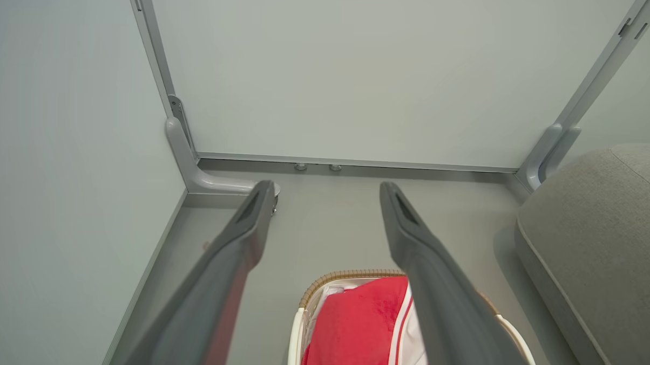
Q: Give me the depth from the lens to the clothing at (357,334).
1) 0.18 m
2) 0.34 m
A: 2) 0.34 m
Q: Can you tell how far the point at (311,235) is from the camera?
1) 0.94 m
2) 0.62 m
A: 2) 0.62 m
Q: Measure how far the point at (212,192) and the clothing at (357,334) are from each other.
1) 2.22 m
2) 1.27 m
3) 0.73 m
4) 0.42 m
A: 4) 0.42 m
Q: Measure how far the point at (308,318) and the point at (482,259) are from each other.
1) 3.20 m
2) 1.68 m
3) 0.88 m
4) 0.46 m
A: 4) 0.46 m
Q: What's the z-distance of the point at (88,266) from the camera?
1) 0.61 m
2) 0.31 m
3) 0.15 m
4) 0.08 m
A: 2) 0.31 m
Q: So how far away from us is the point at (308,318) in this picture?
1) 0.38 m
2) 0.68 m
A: 1) 0.38 m
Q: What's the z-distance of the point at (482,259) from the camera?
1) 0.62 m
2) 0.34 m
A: 1) 0.62 m
